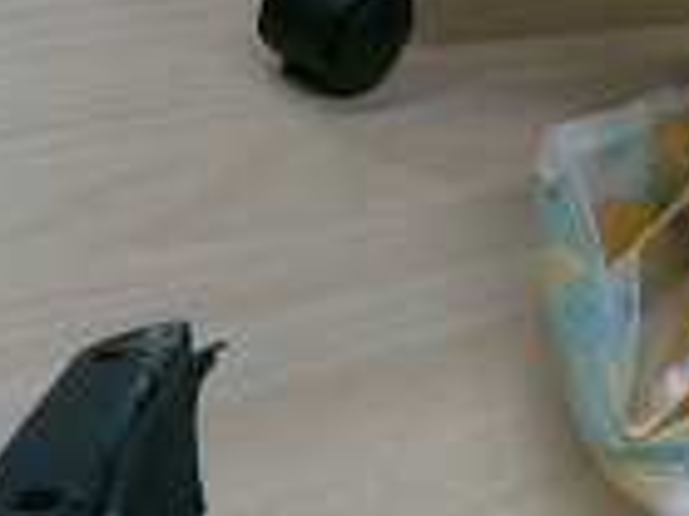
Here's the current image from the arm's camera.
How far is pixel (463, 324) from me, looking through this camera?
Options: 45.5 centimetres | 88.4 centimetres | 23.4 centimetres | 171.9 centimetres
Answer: 23.4 centimetres
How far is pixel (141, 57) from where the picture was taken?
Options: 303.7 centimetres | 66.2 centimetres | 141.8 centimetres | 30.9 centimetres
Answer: 30.9 centimetres
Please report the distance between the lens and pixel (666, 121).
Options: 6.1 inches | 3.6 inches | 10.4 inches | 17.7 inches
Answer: 10.4 inches
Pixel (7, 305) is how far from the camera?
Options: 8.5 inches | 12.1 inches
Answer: 8.5 inches
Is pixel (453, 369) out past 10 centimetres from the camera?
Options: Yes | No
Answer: Yes
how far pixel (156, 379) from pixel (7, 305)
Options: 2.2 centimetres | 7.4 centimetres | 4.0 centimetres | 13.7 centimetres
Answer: 13.7 centimetres
